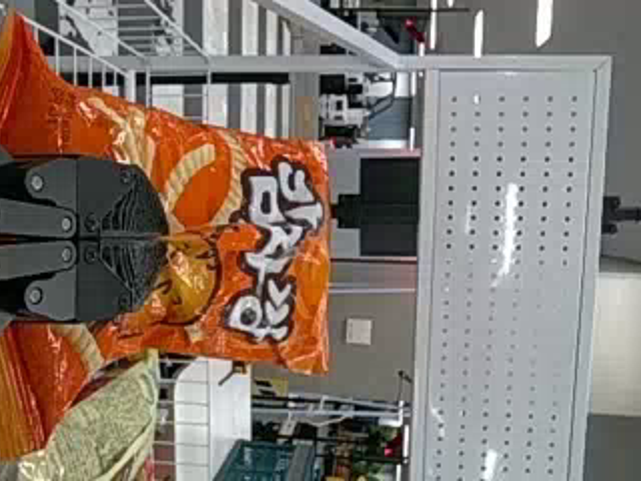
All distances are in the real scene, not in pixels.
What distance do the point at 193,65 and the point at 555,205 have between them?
16.71 inches

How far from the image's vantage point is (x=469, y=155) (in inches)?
18.48

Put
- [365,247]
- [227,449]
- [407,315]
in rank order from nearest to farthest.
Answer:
[227,449] < [365,247] < [407,315]

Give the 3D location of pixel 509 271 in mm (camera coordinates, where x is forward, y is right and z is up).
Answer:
(479, 207, -34)

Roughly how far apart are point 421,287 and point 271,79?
1.344m

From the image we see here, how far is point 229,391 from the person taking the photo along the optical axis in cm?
127.7

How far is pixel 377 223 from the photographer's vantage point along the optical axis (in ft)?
4.653

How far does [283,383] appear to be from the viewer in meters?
2.240

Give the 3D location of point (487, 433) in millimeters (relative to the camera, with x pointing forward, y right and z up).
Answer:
(498, 191, -221)

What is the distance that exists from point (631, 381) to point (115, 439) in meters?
2.361

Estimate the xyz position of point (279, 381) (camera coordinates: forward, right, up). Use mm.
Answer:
(2242, -214, -731)

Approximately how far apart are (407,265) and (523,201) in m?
1.705

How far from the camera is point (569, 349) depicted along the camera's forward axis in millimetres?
482

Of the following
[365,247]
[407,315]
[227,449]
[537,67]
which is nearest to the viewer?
[537,67]

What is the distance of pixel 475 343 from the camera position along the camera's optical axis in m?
0.491

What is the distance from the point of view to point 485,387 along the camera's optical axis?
1.623ft

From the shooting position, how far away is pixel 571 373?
48.4 cm

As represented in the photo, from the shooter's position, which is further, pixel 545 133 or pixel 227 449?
pixel 227 449

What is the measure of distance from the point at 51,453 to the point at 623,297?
233.3 cm

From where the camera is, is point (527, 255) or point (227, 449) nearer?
point (527, 255)

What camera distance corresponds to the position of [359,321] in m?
2.170

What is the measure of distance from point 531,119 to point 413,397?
0.330 metres

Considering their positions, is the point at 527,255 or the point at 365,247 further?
the point at 365,247
